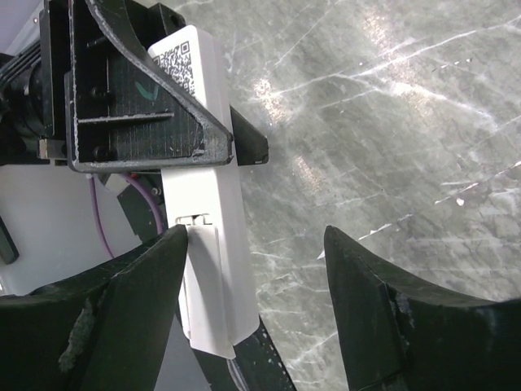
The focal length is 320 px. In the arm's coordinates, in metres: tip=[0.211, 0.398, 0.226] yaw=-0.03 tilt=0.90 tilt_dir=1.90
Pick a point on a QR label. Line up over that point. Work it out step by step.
QR label: pixel (176, 60)
Going straight down, the gripper lands at: (345, 202)
Gap right in the picture: about -0.036 m
Gap up in the picture: about 0.082 m
Picture right, in the arm's axes = (cos(yaw), sin(yaw)) = (cos(-0.03), sin(-0.03)) = (1.000, -0.030)
Picture up, in the arm's axes = (-sin(yaw), cos(yaw)) = (0.030, 1.000)
Move = gap right * picture right + gap up * picture up = -0.036 * (1.000, -0.030) + 0.082 * (0.030, 1.000) = (-0.034, 0.083) m
Target = tip + move = (0.211, 0.398) + (-0.034, 0.083) = (0.177, 0.481) m
Distance to move = sqrt((-0.034)^2 + 0.083^2) = 0.090 m
Already lined up (within 0.02 m)? 0.090 >= 0.02, so no
